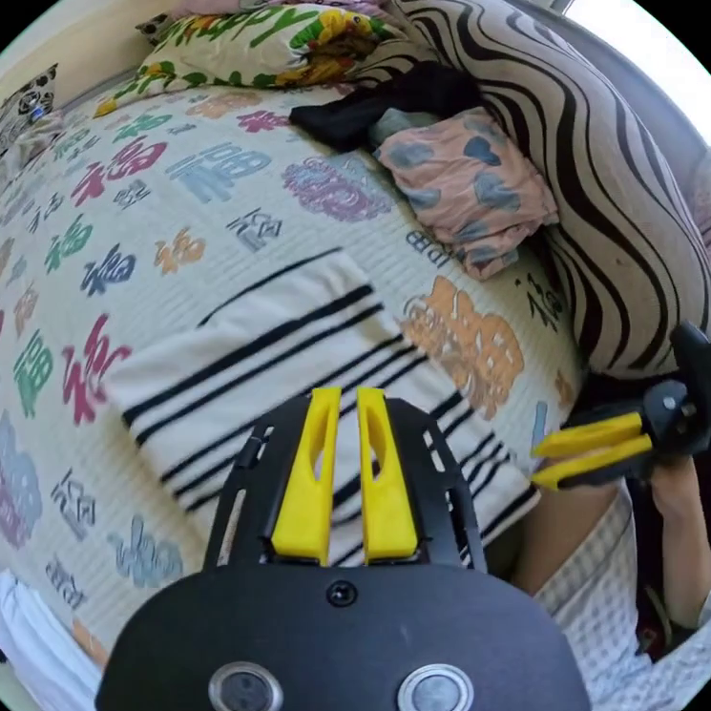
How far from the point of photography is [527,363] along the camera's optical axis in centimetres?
34.1

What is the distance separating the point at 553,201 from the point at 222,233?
479 millimetres

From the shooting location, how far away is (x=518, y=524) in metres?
0.294

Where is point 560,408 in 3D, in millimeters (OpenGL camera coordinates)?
(308, -72, -328)

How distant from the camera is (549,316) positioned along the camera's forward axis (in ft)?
1.278

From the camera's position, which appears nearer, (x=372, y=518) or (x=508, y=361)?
(x=372, y=518)

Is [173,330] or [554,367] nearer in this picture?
[173,330]

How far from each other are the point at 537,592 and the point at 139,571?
48.0cm

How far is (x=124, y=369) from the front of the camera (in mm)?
197

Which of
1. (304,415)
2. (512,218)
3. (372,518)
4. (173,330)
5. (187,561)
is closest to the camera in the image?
(372,518)

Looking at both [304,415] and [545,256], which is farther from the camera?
[545,256]

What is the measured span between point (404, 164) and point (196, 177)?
0.335 m

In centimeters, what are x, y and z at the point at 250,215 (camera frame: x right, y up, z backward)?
(-14.1, 19.6, -32.7)

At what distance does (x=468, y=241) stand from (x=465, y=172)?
0.362 ft

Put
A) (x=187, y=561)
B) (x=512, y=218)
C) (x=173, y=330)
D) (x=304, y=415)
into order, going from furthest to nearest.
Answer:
(x=512, y=218), (x=173, y=330), (x=187, y=561), (x=304, y=415)

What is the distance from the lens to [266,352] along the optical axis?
258 mm

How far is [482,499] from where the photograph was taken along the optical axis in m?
0.257

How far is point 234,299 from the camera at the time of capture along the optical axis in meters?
0.277

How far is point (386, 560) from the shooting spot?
0.182 feet

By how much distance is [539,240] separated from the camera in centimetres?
40.7

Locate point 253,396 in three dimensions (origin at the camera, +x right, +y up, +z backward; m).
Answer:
(-0.099, -0.039, -0.247)

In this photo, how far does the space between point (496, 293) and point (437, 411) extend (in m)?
0.222

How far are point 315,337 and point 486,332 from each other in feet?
0.752
